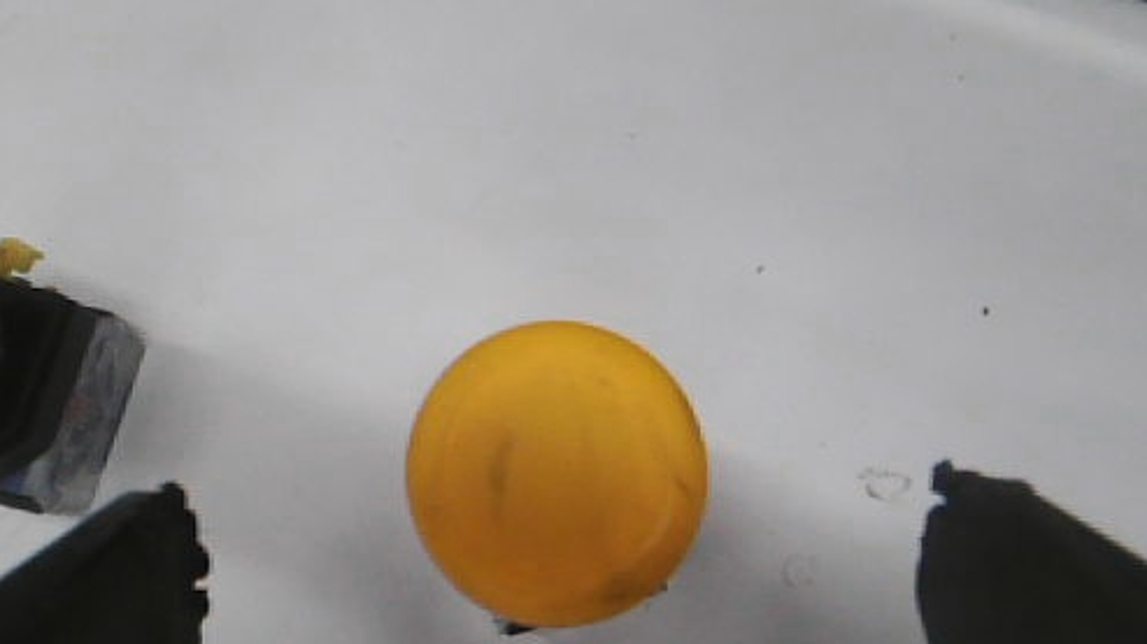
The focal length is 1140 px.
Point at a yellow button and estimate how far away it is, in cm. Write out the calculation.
Pixel: (559, 452)
Opposite edges: (489, 339), (625, 609)
Span in the image = sqrt((625 - 489)^2 + (609 - 339)^2) = 302 px
Real span: about 3.8 cm
Depth = focal length * real span / span in the image = 1140 * 3.8 / 302 = 14.3 cm
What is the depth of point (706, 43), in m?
0.24
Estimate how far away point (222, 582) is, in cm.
20.9
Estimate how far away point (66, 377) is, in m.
0.19
